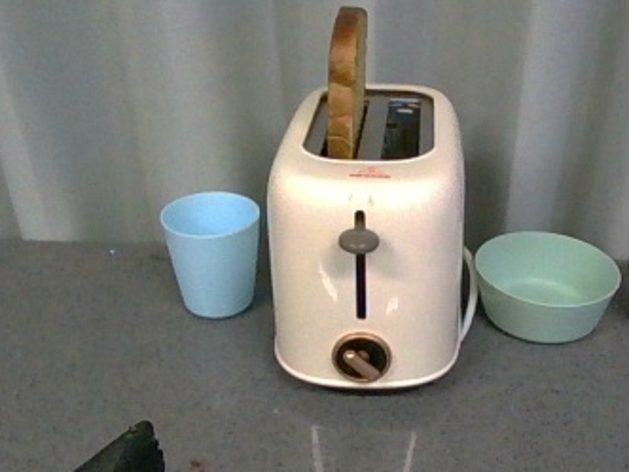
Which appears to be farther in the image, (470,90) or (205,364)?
(470,90)

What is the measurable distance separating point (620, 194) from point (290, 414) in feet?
1.22

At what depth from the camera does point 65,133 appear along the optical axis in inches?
28.57

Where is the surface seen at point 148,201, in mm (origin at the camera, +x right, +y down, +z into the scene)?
(-157, -31, 756)

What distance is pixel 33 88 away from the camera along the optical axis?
0.69m

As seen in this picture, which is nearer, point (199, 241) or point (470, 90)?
point (199, 241)

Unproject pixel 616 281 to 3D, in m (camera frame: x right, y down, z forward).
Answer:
(0.243, 0.036, 0.584)

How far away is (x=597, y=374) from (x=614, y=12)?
30.3cm

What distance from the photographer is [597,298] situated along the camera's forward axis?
607 millimetres

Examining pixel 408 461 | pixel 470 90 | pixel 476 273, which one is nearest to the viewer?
pixel 408 461

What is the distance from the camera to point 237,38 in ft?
2.19

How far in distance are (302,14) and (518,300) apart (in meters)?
0.30

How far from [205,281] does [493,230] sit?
281 mm

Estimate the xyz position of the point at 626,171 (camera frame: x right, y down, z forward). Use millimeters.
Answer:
(282, -59, 664)

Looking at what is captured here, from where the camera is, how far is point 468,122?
691 millimetres

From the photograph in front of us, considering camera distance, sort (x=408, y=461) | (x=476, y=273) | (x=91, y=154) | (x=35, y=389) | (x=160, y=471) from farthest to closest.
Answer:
1. (x=91, y=154)
2. (x=476, y=273)
3. (x=35, y=389)
4. (x=408, y=461)
5. (x=160, y=471)

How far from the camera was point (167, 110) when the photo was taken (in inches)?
26.76

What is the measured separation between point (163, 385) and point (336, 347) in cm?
14.1

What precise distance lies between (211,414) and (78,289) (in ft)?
0.74

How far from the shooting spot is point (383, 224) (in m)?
0.46

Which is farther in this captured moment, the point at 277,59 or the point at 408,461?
the point at 277,59

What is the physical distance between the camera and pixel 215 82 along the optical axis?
66.7cm

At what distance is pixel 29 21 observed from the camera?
66.9 cm
